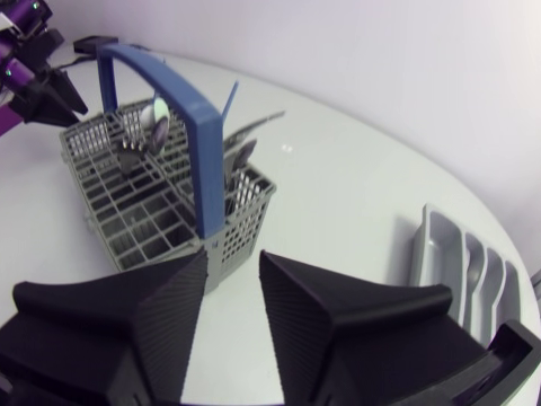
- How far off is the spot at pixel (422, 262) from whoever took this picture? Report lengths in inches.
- 11.3 in
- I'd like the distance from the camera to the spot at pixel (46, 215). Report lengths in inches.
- 10.5 in
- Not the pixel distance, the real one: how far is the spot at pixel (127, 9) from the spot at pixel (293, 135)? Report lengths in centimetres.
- 90.3 cm
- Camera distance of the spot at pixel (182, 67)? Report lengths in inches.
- 26.9 in
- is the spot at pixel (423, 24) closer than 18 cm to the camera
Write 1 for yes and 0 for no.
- 0
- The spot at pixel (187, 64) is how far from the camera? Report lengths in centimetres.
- 70.2 cm
